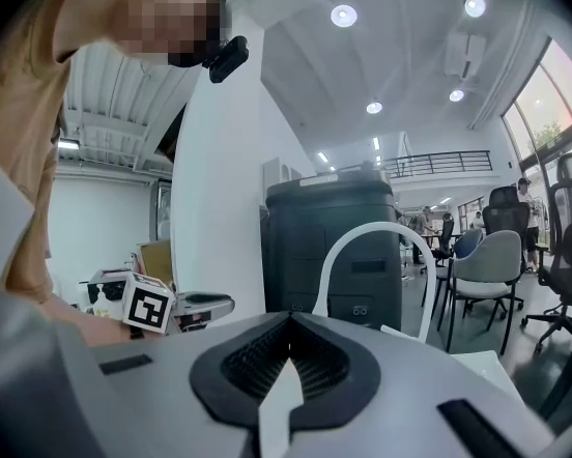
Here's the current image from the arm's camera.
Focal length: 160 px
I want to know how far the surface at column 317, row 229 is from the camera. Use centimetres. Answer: 55.5 centimetres.
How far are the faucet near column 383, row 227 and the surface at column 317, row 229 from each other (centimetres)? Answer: 32.7 centimetres.
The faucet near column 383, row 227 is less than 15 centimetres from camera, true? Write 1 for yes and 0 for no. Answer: 0
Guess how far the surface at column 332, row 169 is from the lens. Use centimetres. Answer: 547.3 centimetres.
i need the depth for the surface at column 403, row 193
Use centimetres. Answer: 422.4 centimetres.
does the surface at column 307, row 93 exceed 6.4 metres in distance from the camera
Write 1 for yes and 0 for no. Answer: 0
